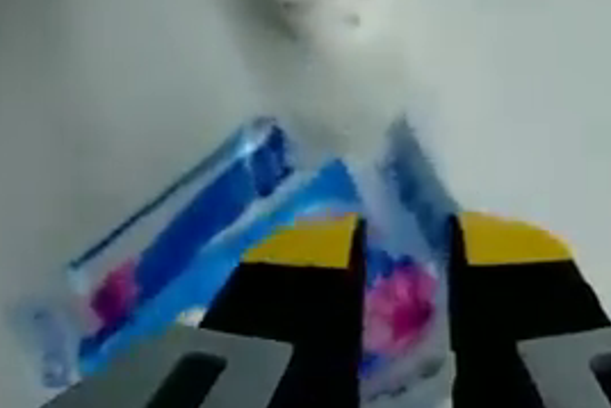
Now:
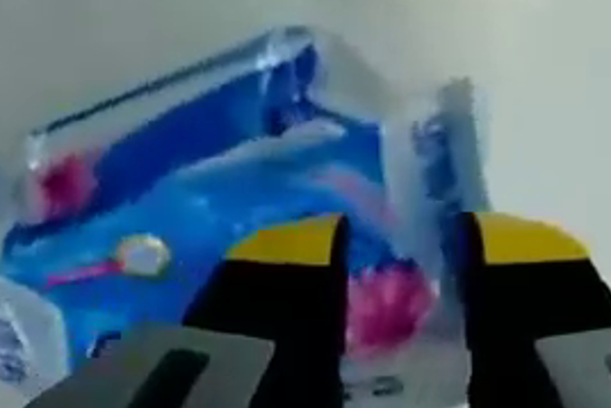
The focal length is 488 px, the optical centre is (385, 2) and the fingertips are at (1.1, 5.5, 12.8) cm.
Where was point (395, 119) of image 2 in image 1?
[359, 161]
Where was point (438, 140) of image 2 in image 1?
[398, 167]
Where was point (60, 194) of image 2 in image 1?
[111, 307]
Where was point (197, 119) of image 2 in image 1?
[205, 208]
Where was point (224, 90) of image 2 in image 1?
[219, 181]
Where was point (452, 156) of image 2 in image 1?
[414, 176]
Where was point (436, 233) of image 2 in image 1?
[423, 241]
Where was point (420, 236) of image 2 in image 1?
[410, 245]
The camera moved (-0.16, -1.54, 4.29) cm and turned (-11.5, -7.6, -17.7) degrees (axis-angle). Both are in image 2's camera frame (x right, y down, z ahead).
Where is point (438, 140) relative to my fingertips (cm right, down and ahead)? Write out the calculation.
In image 1: (398, 167)
Lens distortion: small
Corrected for the turn = (398, 167) rotated by (11.5, 7.6, 17.7) degrees = (426, 72)
Shift in y = 72 - 140 = -68 px
Pixels from centre = 72 - 2 = 70 px
Depth = (focal length * move down - pixels from centre * move ahead) / shift = (488 * (-1.54) - 70 * 4.29) / (-68) = (-751.52 - 300.3) / (-68) = -1051.82 / (-68) = 15.5 cm
Right of the camera = (x - centre x) * depth / focal length = (438 - 385) * 15.5 / 488 = 1.7 cm
Down from the camera = (y - centre y) * depth / focal length = (140 - 2) * 15.5 / 488 = 4.4 cm
Offset = (right, down, depth) - fingertips = (1.7, 4.4, 15.5) - (1.1, 5.5, 12.8) = (0.6, -1.1, 2.7) cm
Would closing now pinch that exact spot? no
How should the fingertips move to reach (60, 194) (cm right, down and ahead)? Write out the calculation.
In image 1: (111, 307)
Lens distortion: too large to triangulate
Estimated depth ~ 13.4 cm
Right of the camera ~ -11.5 cm
Down from the camera ~ 6.8 cm
Offset = (right, down, depth) - fingertips = (-11.5, 6.8, 13.4) - (1.1, 5.5, 12.8) = (-12.6, 1.3, 0.6) cm
Would closing now pinch that exact spot? no
